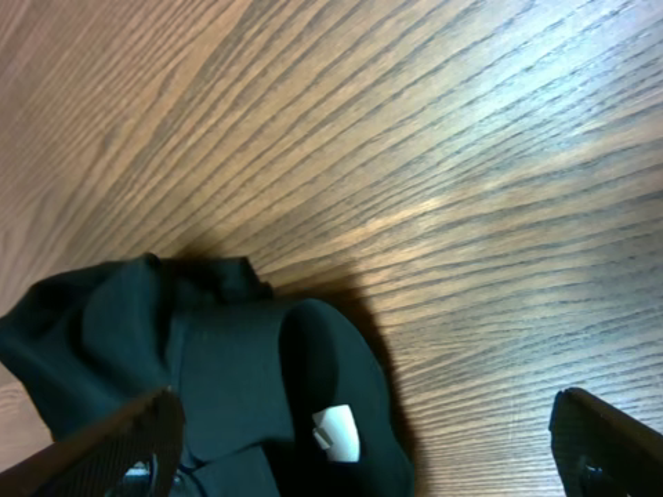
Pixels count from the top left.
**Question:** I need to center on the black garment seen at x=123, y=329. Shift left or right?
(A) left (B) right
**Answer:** A

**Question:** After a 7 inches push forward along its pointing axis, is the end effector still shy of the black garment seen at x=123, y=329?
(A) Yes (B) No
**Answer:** B

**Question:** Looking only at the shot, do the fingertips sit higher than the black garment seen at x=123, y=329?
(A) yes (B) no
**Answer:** B

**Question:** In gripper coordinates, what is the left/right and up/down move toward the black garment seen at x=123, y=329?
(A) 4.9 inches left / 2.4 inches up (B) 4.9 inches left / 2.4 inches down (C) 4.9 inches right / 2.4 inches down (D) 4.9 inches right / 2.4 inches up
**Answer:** B

